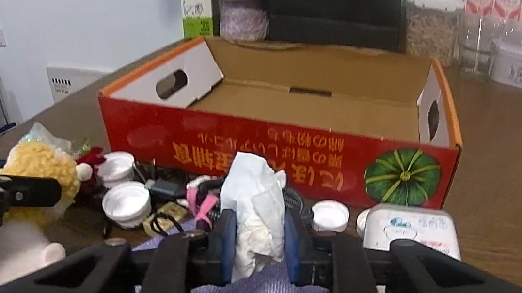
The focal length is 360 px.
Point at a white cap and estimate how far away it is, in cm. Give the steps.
Location: (330, 214)
Edges: (313, 215), (349, 215)
Apparent size = 349 − 313 = 36 px
Actual size ≈ 2.8 cm
Distance = focal length × actual size / apparent size = 360 × 2.8 / 36 = 28.0 cm
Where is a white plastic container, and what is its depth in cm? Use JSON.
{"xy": [515, 65], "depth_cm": 51.9}
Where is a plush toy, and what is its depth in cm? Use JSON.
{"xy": [9, 251], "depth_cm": 15.8}
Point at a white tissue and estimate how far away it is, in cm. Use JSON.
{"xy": [252, 190], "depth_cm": 14.5}
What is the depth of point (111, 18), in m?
1.01
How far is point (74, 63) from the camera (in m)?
1.18
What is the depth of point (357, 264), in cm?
8.0
